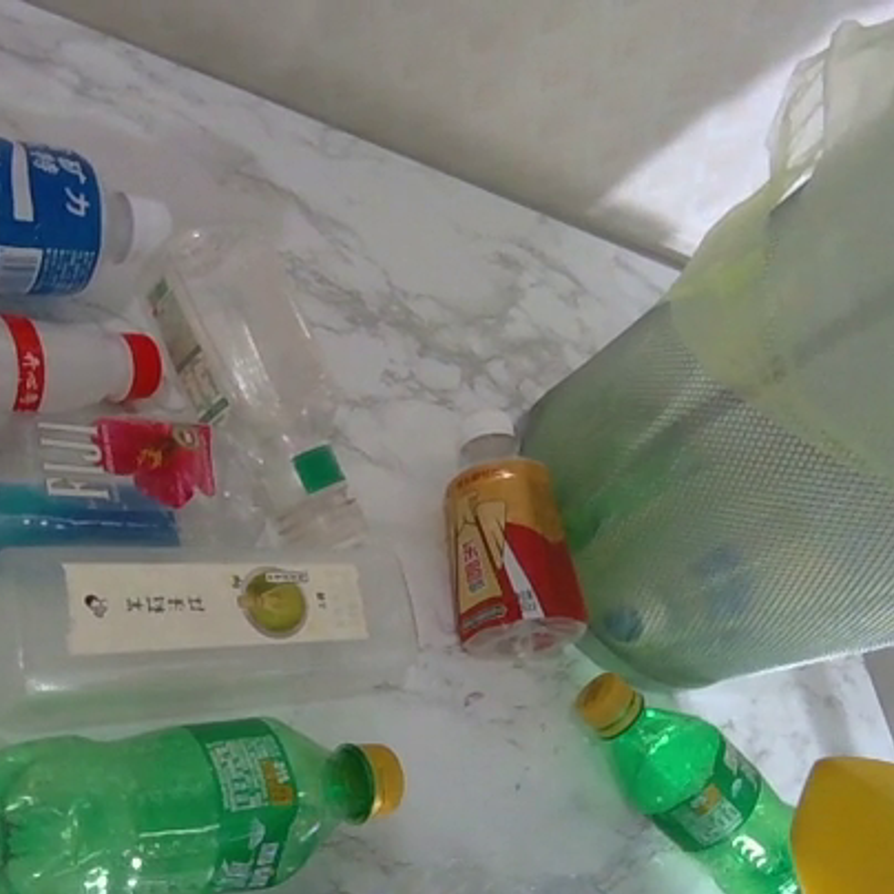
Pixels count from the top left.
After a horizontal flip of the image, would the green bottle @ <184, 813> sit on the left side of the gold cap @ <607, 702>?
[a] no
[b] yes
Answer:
a
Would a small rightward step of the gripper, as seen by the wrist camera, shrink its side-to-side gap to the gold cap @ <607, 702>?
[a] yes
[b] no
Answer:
a
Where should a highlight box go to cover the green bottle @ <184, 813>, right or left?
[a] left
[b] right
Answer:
a
